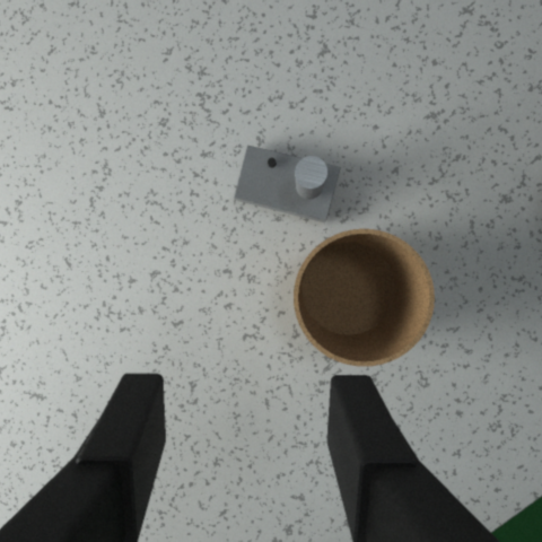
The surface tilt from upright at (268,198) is 89 degrees.
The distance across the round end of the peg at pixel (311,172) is 0.7 in.
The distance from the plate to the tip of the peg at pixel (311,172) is 1.9 in.
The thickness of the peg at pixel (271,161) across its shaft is 0.2 in.
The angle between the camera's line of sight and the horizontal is 86 degrees.
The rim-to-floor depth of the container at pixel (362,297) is 3.1 in.
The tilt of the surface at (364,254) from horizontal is 0 degrees.
